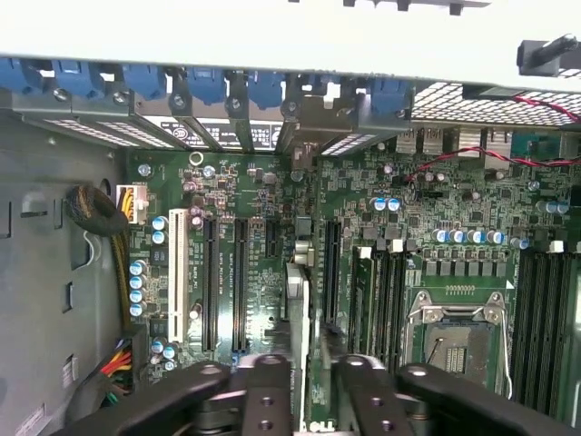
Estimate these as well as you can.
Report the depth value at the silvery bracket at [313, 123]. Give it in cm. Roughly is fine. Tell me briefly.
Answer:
The depth at the silvery bracket at [313, 123] is 13 cm.
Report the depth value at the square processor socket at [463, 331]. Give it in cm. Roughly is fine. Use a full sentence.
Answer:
The depth at the square processor socket at [463, 331] is 26 cm.
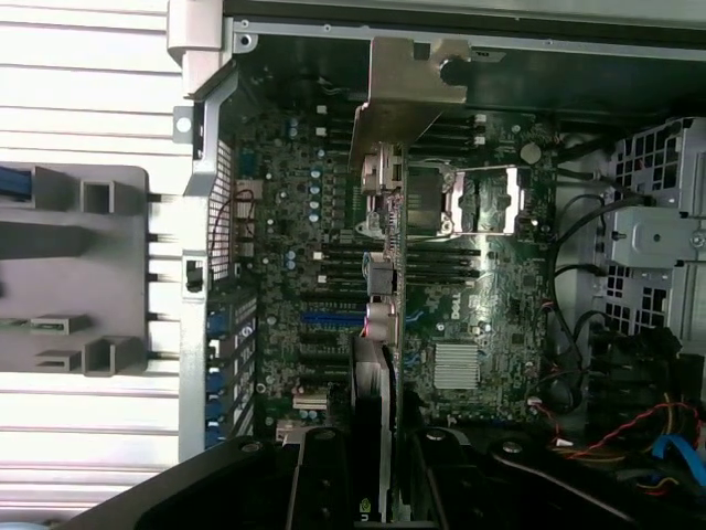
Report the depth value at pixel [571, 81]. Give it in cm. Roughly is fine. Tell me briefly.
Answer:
The depth at pixel [571, 81] is 33 cm.
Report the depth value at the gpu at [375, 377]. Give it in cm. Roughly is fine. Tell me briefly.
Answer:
The depth at the gpu at [375, 377] is 14 cm.
